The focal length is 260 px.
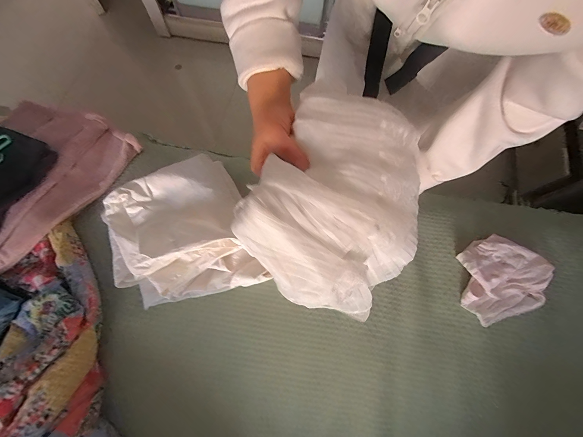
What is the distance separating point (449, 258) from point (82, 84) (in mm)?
1975

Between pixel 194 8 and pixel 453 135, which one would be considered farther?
pixel 194 8

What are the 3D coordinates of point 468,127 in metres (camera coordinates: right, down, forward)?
(0.231, -0.118, 0.333)

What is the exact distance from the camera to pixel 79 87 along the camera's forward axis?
4.755 ft

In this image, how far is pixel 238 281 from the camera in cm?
52.1

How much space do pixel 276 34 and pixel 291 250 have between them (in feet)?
0.801

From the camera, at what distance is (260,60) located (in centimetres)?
28.7

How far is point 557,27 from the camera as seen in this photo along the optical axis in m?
0.173

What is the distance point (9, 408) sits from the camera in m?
0.384

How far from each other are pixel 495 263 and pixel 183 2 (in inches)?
60.69

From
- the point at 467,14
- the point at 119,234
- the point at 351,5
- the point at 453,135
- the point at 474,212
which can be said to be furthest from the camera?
the point at 474,212

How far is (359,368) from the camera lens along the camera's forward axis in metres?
0.525

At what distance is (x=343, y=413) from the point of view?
1.668 ft

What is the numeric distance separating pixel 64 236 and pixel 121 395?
34.0 cm

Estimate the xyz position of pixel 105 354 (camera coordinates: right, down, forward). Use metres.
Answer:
(-0.376, 0.275, 0.517)

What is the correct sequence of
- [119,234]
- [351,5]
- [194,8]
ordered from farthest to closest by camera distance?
[194,8]
[119,234]
[351,5]

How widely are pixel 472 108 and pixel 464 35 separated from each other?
136 millimetres

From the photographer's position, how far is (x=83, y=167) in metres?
0.601

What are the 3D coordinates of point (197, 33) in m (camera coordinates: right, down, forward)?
(-0.468, -0.920, 1.268)

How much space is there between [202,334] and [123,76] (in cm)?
182.5

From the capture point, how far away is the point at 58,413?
0.416 meters

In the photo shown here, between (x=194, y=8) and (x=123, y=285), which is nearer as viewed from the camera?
(x=123, y=285)
